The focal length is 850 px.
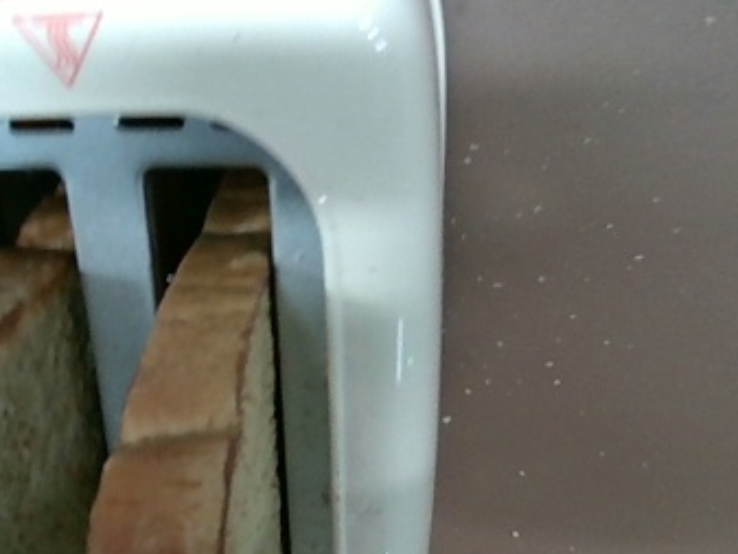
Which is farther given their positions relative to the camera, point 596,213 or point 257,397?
point 596,213

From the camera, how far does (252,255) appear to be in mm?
169

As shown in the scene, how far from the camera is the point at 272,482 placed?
164mm

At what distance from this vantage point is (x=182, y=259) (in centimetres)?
18.3

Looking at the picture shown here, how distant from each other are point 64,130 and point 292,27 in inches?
1.94

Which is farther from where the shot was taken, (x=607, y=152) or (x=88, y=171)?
(x=607, y=152)

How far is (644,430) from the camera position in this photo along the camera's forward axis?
353 millimetres

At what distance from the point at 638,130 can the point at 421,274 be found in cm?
17.2

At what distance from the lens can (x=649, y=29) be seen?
30.1 cm

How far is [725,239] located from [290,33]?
0.752 feet

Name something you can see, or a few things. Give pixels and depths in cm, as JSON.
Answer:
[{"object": "bread slices", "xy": [29, 493], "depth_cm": 16.2}]

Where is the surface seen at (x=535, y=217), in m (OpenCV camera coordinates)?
(0.061, -0.022, 0.325)

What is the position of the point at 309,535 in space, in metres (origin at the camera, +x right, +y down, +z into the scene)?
(-0.013, 0.057, 0.185)

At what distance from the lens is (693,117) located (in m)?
0.31

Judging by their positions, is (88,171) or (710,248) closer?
(88,171)

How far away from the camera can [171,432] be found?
0.419ft

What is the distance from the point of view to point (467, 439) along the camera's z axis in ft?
1.18

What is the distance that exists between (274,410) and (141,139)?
0.06 metres
